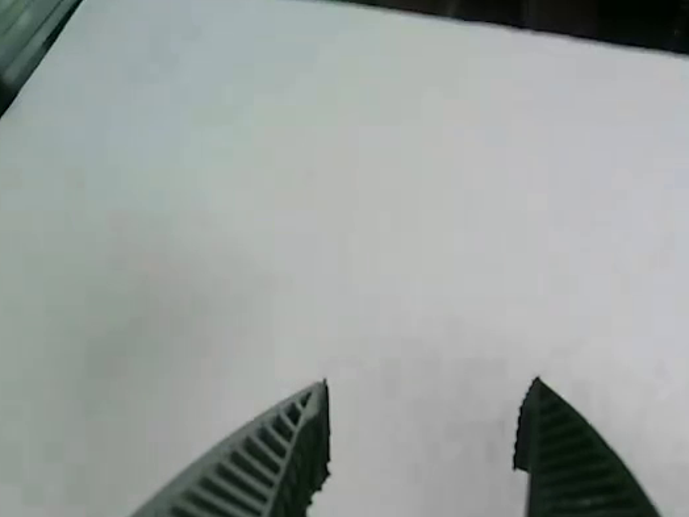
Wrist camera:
Question: please estimate depth for the surface at x=501, y=482
Report lengths in centimeters.
Answer: 33.0

Question: What's the as-the-crow-flies distance from the surface at x=501, y=482 to the surface at x=592, y=130? Report lengths in centimeters.
Answer: 26.9

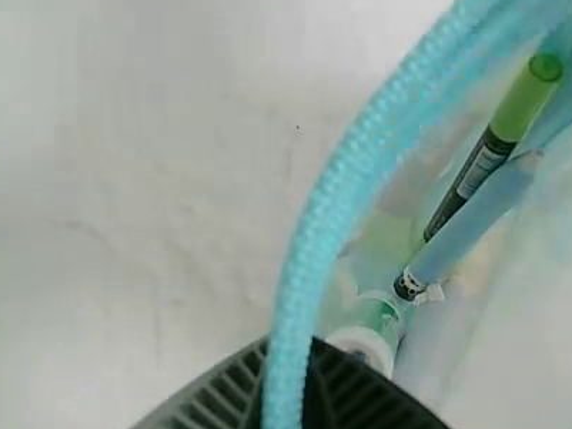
Question: please estimate depth for the surface at x=213, y=99
Report lengths in centimeters.
Answer: 30.3

Question: What's the as-the-crow-flies distance from the surface at x=335, y=71 to the surface at x=213, y=99? Report lengths in centimeters.
Answer: 5.8

